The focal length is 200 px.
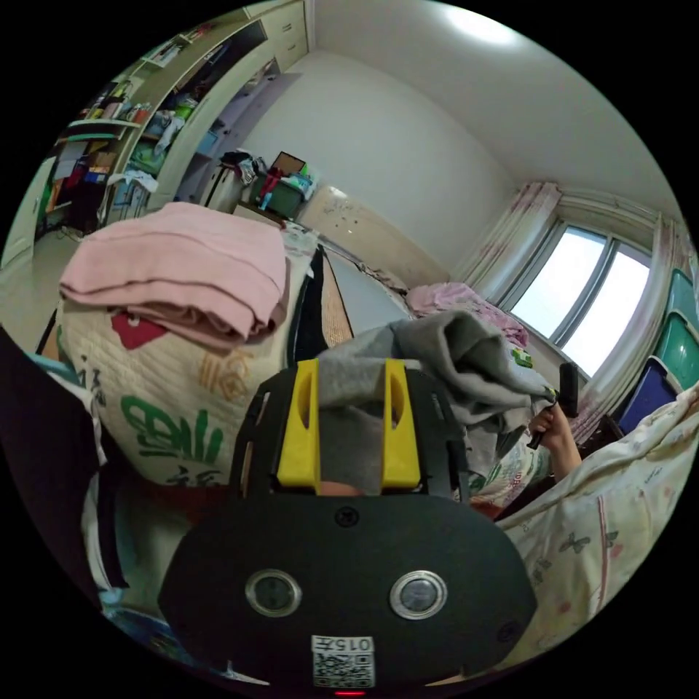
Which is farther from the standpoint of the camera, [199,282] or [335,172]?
[335,172]

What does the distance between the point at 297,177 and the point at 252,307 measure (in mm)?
3205

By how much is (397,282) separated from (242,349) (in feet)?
9.33

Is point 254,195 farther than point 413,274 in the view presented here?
No

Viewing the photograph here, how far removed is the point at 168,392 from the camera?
228mm

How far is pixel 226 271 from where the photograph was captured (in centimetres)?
26.7

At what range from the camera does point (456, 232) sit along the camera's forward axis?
10.253 ft

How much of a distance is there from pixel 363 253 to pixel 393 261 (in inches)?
21.57

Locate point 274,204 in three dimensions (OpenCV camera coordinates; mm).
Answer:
(-1060, -2113, 2261)

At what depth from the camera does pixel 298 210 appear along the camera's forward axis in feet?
8.81

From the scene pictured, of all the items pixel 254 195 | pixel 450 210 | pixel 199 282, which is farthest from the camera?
pixel 450 210

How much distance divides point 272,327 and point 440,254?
3974mm

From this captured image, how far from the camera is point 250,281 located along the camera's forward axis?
29.4 cm

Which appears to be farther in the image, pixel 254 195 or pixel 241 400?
pixel 254 195

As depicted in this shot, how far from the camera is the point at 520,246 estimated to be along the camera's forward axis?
221.3cm

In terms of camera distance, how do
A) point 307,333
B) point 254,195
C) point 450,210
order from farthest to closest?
point 450,210, point 254,195, point 307,333

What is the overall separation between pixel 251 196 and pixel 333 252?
59.29 inches

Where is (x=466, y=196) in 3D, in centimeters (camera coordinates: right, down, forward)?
(213.1, -294.5, 272.0)

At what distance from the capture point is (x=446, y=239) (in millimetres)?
3189

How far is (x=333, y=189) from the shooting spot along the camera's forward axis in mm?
2622

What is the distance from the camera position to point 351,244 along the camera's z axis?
120.47 inches

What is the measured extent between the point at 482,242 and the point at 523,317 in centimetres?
155.1

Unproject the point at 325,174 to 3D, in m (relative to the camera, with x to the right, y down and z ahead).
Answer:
(-0.405, -2.917, 2.489)
